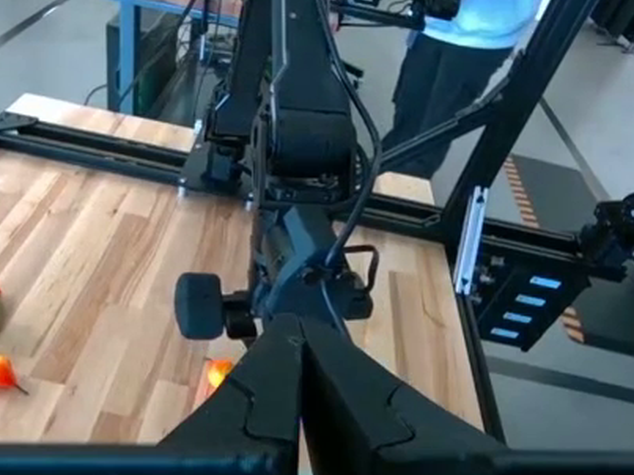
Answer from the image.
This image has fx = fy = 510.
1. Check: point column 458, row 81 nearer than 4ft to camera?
No
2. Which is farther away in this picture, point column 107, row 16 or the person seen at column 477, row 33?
Point column 107, row 16
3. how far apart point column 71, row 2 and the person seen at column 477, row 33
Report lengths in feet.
About 10.5ft
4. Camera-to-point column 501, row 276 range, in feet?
About 2.8ft
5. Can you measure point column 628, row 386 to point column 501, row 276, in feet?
About 4.6ft
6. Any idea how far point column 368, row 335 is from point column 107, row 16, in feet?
About 12.0ft
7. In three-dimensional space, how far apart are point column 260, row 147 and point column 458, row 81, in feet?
About 4.7ft
